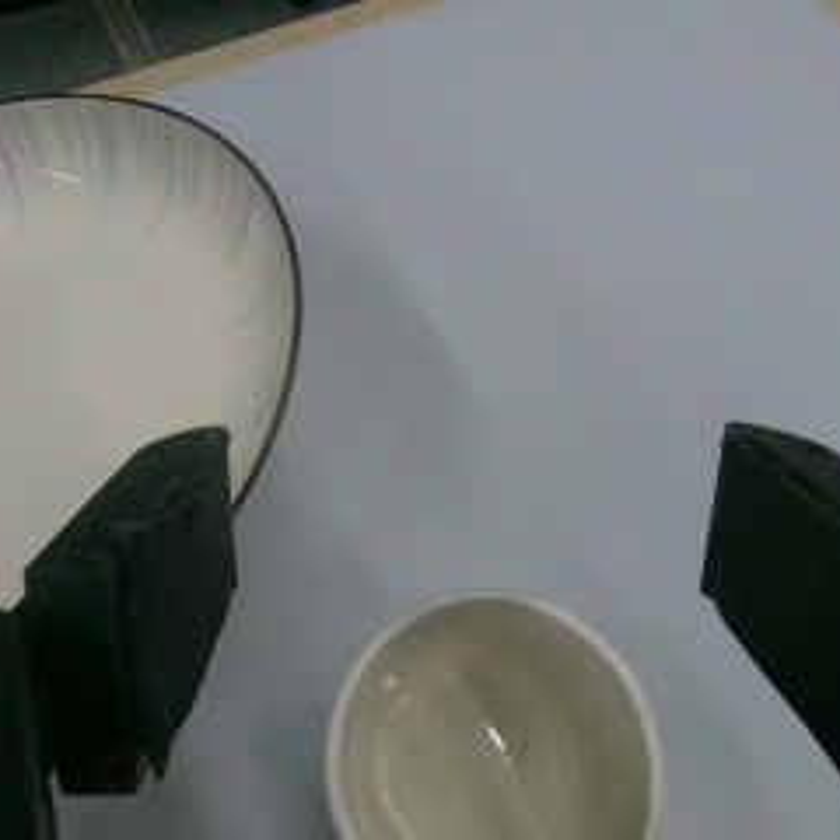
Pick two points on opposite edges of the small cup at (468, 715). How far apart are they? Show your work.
Real size: about 5.8 cm
Endpoints: (334, 715), (649, 715)
Size in pixels = 649 - 334 = 315 px
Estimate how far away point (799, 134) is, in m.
0.30
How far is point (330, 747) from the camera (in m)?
0.14
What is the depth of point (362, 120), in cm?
30.1
